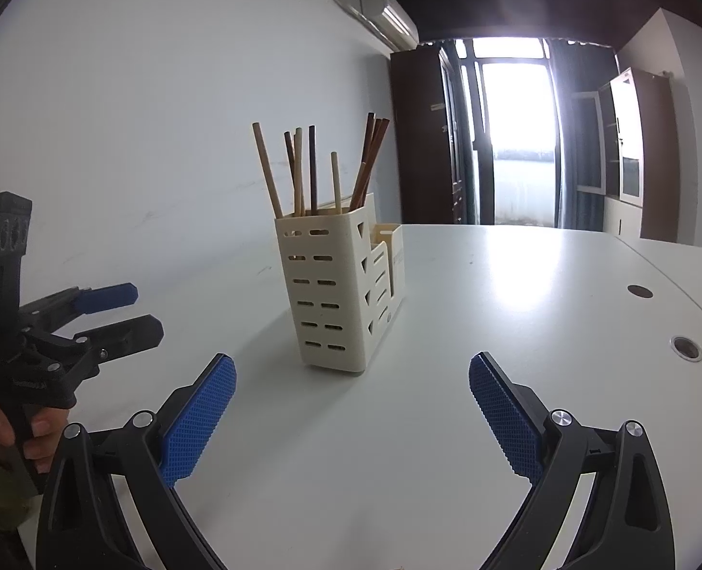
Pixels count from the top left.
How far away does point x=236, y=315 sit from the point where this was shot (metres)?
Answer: roughly 0.430 m
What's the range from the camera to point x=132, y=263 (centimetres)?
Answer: roughly 57.7 cm
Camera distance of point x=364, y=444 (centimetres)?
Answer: roughly 19.5 cm
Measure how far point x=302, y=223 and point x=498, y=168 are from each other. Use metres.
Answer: roughly 3.079 m
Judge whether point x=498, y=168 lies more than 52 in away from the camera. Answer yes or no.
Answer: yes
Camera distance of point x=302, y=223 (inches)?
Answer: roughly 8.7 in
